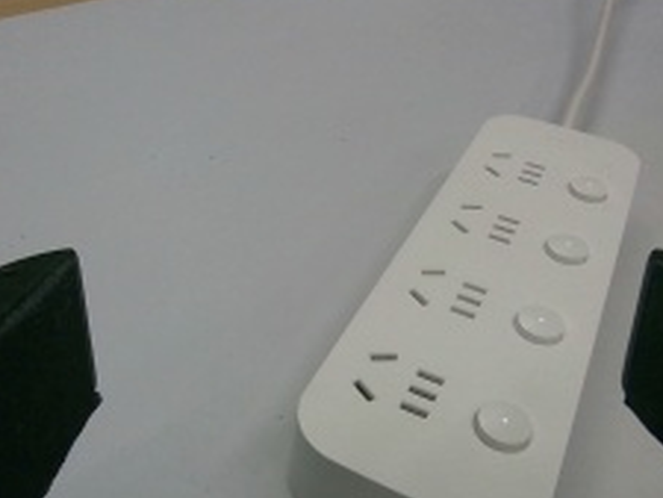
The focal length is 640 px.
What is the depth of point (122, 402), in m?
0.204
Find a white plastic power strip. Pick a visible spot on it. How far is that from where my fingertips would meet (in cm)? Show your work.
Where the fingertips would meet: at (372, 321), depth ≈ 11.2 cm
White plastic power strip: at (437, 405), depth ≈ 17.2 cm
Ahead = object depth − fingertip depth = 17.2 − 11.2 = 6.0 cm
Right of the fingertips ≈ 2.3 cm
Down from the fingertips ≈ 2.4 cm
Distance = √(ahead² + right² + down²) = √(6.0² + 2.3² + 2.4²) = 6.9 cm
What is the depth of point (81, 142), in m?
0.315
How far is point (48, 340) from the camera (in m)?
0.085
